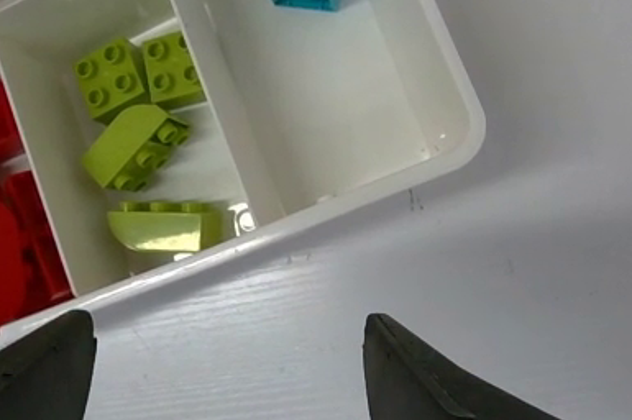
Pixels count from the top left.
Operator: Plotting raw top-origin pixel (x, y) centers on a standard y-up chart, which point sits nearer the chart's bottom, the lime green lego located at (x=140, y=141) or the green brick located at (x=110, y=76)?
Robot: the green brick
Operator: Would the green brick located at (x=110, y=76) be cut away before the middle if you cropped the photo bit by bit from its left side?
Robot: yes
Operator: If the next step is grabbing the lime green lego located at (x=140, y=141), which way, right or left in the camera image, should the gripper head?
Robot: left
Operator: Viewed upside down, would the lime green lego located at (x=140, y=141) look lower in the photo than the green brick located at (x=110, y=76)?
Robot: no
